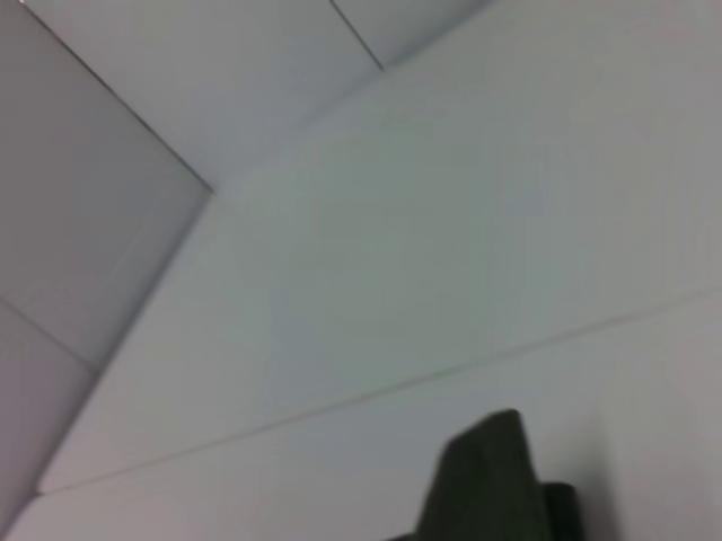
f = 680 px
distance from camera to the point at (380, 419)?
0.451 metres
how far away is the point at (380, 419) from the point at (61, 159)
0.754 metres
What's the range from the camera to the point at (370, 79)?
0.982 metres
Quick one: depth of the point at (19, 510)?
0.806 metres
the depth at the point at (61, 159)?
0.997 metres
What's the distance to the point at (278, 291) from the camera position?
0.718 metres
What's the distance from my viewpoint to the point at (25, 410)?
0.852 metres
Find the distance between the point at (642, 370) and the camera.
0.335 metres
